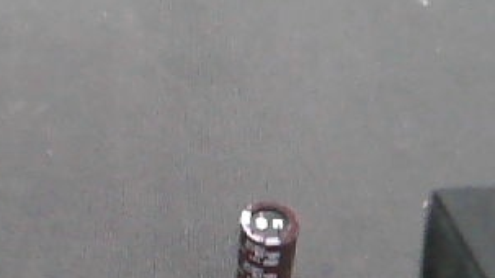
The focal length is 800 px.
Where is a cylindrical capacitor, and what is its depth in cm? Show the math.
Position in the image: (268, 228)
Edge pixels: (240, 246), (295, 250)
Size in the image = √((295 − 240)² + (250 − 246)²) = 55 px
Physical size ≈ 2.8 cm
Distance = focal length × physical size / size in the image = 800 × 2.8 / 55 = 40.7 cm
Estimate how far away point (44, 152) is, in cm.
52.3
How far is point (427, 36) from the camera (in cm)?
64.7
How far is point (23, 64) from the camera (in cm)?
60.1
